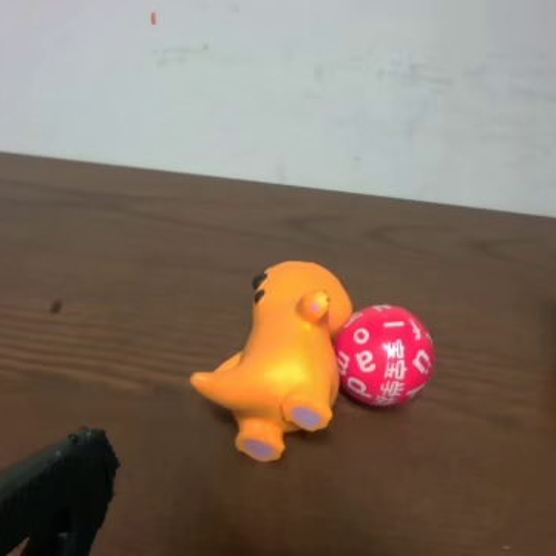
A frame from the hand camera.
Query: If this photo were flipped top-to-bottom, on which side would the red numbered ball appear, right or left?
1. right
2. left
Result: 1
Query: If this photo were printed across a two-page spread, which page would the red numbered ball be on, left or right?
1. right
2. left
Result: 1
